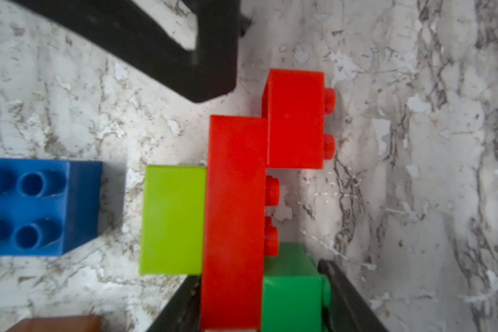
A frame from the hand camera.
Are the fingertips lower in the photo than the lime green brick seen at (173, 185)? yes
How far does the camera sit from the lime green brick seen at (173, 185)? 7.1 cm
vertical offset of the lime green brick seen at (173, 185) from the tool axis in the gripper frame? up 4.6 cm
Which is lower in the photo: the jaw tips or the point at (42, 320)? the point at (42, 320)
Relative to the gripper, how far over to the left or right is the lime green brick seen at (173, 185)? left 2.8 cm
